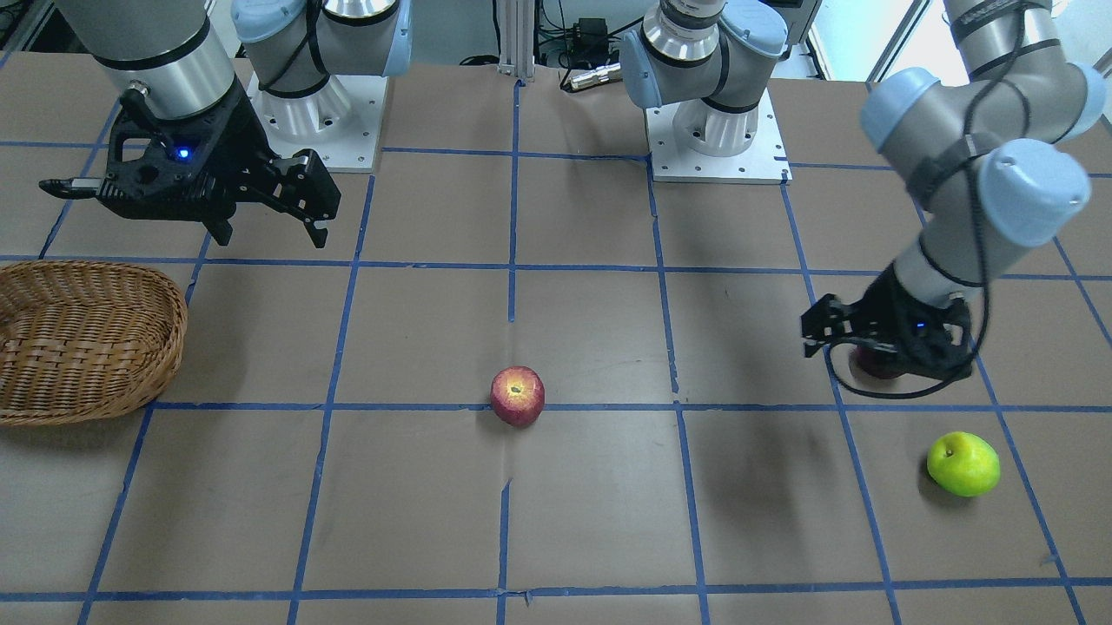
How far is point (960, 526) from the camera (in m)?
0.799
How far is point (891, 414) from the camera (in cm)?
87.2
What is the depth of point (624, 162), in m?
1.091
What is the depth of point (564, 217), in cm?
103.2
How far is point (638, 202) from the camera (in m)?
1.048
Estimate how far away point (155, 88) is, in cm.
39.2
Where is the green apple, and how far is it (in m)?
(963, 463), 0.768 m
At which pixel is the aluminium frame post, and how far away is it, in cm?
(514, 18), 109.0 cm
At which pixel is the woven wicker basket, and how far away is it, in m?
(80, 341), 0.854 m
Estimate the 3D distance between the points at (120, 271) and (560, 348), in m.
0.638
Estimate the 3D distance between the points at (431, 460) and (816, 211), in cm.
76.4
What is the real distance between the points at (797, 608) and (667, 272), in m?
0.506
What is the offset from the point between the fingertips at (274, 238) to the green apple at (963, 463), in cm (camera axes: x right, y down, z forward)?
78.6, 26.2, 19.1
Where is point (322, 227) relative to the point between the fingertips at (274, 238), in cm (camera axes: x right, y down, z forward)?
5.6, -0.6, -2.5
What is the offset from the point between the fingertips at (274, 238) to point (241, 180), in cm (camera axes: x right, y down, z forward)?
1.4, -3.6, -8.6
